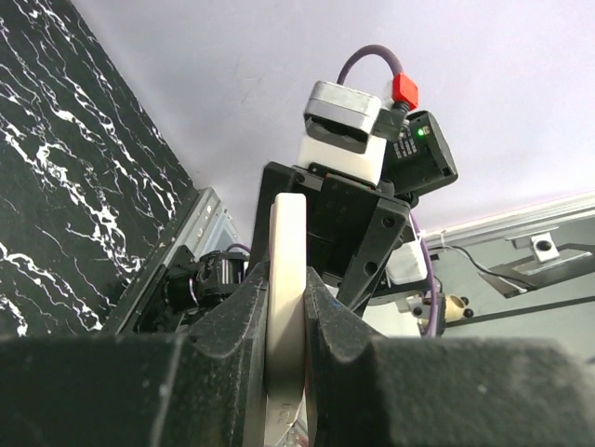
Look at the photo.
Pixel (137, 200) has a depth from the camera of 60 cm.
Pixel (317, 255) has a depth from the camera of 27 cm.
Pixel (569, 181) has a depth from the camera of 71 cm.
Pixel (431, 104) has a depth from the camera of 64 cm.
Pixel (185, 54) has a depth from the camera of 64 cm.
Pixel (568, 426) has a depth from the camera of 3 cm.
